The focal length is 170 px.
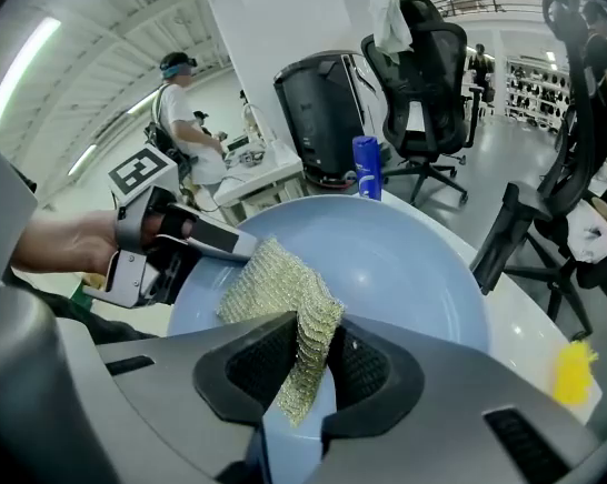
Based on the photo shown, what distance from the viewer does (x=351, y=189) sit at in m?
1.323

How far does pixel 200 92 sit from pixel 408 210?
4.526 meters

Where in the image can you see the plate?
[392,265]

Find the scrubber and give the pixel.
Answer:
[280,305]

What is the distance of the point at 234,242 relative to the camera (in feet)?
0.502

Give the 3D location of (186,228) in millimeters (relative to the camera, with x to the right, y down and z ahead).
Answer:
(-110, -12, 140)

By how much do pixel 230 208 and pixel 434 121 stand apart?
116.3 cm

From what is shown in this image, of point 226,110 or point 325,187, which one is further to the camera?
point 226,110

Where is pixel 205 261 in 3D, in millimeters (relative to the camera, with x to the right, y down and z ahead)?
(-99, 20, 157)

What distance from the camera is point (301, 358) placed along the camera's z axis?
0.095 meters

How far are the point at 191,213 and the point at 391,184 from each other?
144.1 centimetres

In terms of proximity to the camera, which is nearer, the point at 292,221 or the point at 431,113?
the point at 292,221

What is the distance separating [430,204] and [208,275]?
127.7 cm

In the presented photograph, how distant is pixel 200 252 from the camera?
159 mm

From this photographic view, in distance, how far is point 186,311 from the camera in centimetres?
14.1

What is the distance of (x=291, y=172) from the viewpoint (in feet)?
2.605

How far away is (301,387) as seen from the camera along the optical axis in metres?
0.097

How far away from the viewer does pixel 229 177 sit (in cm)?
100.7

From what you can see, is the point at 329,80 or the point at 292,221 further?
the point at 329,80
